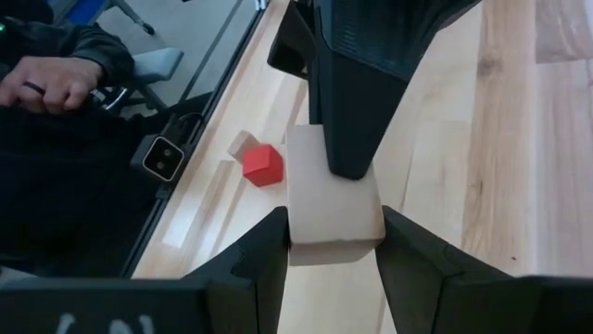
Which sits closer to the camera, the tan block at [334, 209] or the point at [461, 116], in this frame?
tan block at [334, 209]

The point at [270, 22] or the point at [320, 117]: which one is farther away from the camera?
point at [270, 22]

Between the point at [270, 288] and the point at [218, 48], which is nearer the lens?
point at [270, 288]

